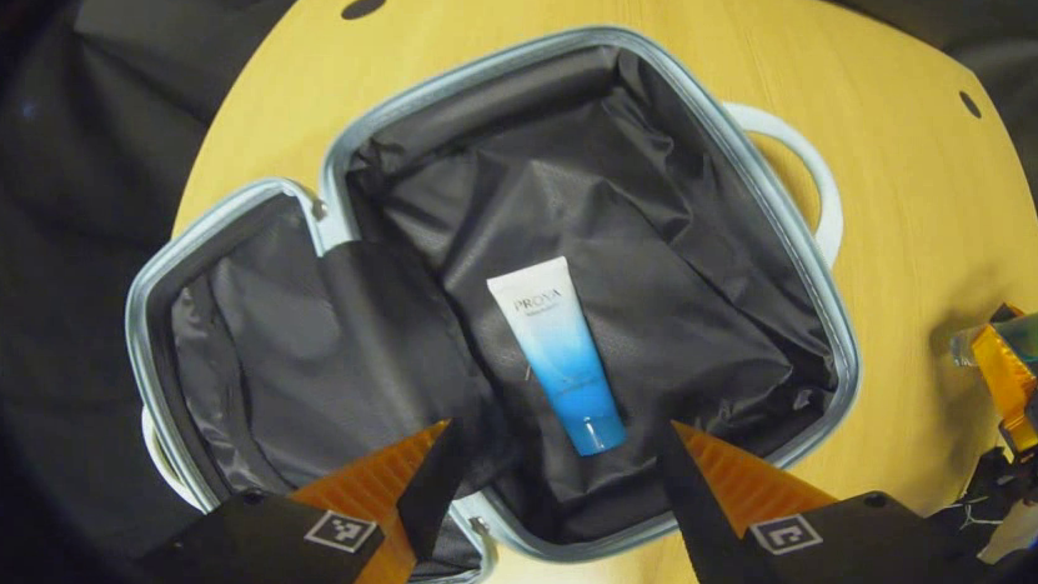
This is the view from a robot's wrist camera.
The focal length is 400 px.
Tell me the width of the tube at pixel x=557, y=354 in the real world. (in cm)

Best guess: 4.2 cm.

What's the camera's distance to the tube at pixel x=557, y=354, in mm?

224 mm.

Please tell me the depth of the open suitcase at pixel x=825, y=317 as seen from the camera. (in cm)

I'd say 18.0 cm.

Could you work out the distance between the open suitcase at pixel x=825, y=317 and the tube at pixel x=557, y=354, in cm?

Estimated: 15.2 cm.

